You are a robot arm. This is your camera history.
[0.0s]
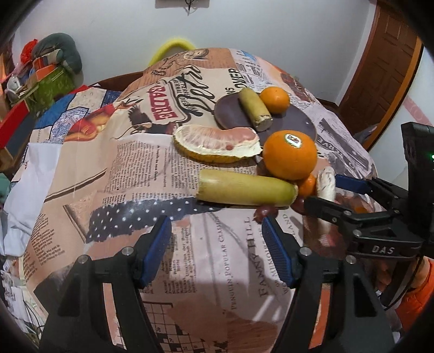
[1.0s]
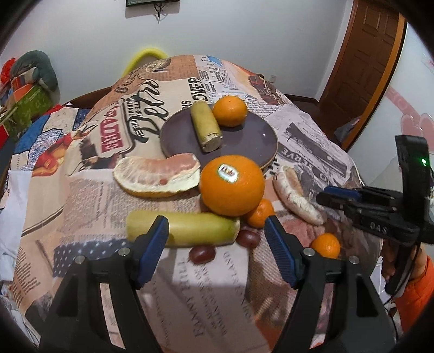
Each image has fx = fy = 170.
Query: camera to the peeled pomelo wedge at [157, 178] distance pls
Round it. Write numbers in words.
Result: Nineteen centimetres.
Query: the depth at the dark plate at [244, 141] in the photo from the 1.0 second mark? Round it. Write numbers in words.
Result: Twenty-eight centimetres.
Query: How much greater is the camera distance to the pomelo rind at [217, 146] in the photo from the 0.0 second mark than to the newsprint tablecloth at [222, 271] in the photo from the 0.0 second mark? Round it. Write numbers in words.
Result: Seven centimetres.
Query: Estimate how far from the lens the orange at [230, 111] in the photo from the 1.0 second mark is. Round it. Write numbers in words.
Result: Twenty-seven centimetres.
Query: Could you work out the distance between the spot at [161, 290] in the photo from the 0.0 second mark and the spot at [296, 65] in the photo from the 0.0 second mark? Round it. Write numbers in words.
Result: One hundred ninety-eight centimetres.
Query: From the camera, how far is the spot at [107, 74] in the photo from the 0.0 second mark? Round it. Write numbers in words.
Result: One hundred three centimetres.
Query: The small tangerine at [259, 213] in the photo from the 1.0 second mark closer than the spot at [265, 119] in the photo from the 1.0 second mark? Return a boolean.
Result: True
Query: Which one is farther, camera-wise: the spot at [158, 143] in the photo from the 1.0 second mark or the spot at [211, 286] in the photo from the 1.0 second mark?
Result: The spot at [158, 143] in the photo from the 1.0 second mark.
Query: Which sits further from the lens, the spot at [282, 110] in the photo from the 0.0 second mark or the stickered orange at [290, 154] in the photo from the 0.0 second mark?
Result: The spot at [282, 110] in the photo from the 0.0 second mark.
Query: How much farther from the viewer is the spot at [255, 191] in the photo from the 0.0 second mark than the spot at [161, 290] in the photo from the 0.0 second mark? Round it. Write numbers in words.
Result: Five centimetres.
